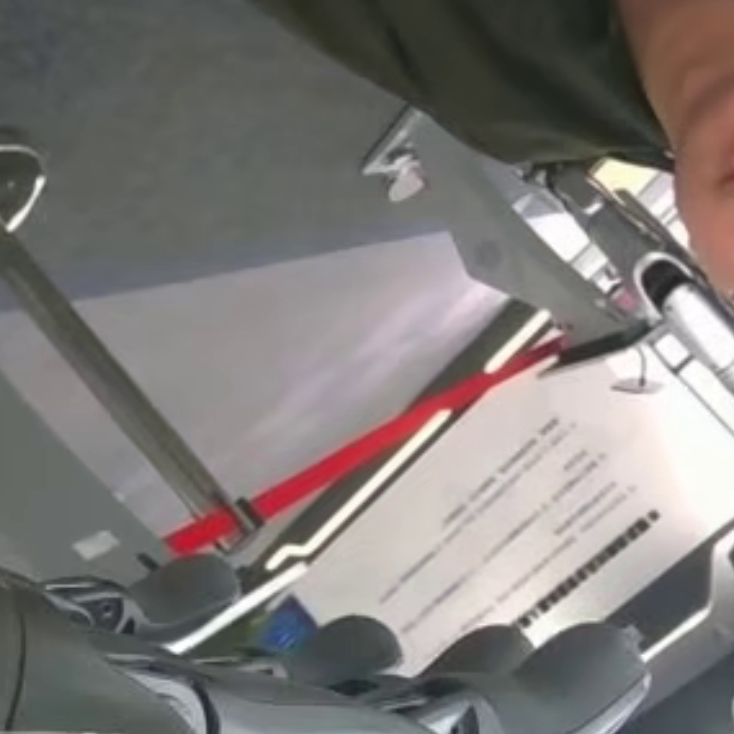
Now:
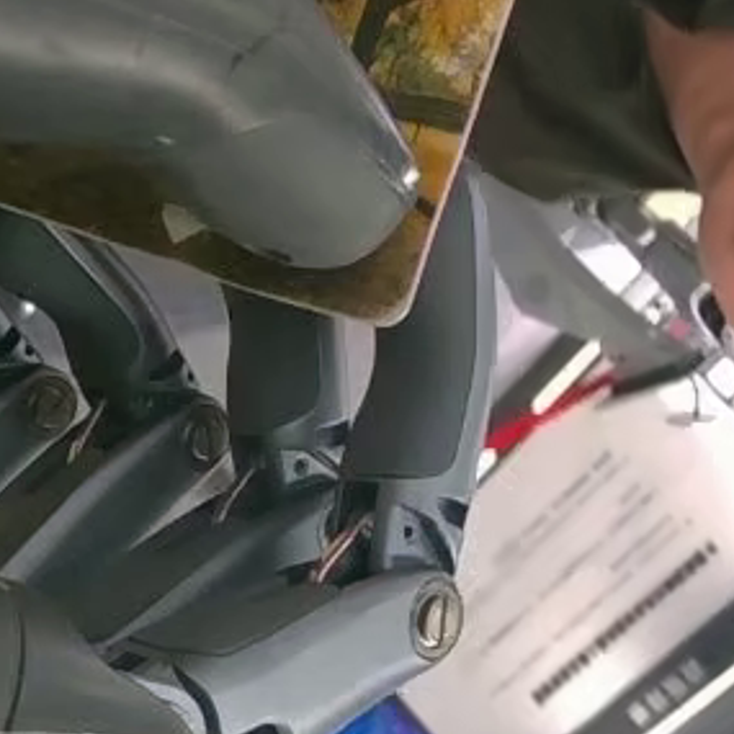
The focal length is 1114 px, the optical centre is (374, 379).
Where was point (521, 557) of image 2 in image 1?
[468, 519]
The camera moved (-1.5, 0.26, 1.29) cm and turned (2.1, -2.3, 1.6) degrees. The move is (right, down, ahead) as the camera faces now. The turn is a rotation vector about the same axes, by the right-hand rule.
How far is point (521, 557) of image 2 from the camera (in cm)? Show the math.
Same point in image 1: (468, 519)
Lens distortion: small
With the camera's turn undone = (468, 519) rotated by (-2.1, 2.3, -1.6) degrees = (518, 558)
Shift in x = 518 - 521 = -3 px, too small to triangulate
Depth ≈ 687.4 cm
